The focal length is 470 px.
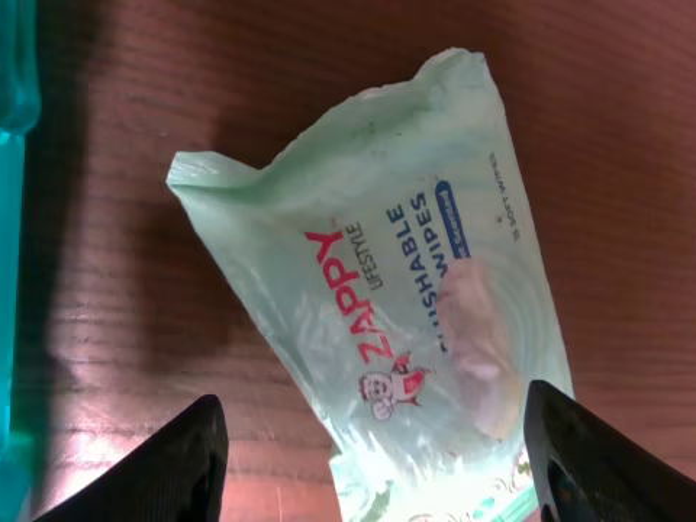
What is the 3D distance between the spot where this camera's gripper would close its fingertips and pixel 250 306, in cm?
3.4

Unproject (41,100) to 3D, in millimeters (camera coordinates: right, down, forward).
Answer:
(-62, -32, 95)

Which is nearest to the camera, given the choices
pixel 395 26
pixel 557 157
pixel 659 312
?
pixel 395 26

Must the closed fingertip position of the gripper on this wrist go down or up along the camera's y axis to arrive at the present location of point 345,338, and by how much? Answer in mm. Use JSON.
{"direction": "up", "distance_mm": 18}

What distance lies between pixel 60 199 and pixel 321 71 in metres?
0.07

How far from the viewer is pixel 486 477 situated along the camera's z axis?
0.375 ft

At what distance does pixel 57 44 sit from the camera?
0.10 m

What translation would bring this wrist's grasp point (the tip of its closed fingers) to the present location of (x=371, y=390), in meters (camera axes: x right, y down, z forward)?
(0.003, -0.005, 0.011)

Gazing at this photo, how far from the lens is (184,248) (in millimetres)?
109

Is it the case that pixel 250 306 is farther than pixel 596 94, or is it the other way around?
pixel 596 94

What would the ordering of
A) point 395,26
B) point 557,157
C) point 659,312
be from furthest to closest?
point 659,312
point 557,157
point 395,26

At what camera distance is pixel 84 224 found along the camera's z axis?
0.10 m

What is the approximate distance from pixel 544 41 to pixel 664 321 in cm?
11.4

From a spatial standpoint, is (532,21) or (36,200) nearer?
(36,200)

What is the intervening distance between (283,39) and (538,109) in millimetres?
79

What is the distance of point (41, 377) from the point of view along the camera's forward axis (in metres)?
0.10

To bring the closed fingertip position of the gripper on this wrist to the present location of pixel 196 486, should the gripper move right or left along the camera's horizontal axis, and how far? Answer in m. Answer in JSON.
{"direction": "left", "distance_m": 0.030}

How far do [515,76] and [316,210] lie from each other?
0.264ft

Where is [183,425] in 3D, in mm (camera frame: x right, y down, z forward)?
(-29, 29, 84)

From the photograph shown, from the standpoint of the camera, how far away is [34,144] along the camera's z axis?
0.315 ft

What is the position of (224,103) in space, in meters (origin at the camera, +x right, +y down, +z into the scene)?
(-0.028, -0.036, 0.108)

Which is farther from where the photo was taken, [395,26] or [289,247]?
[395,26]

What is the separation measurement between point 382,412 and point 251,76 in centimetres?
8.3

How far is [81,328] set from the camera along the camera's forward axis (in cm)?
10.4

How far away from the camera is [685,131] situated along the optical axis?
0.16 meters

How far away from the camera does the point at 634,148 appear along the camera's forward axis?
0.16 metres

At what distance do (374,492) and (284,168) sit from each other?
3.10 inches
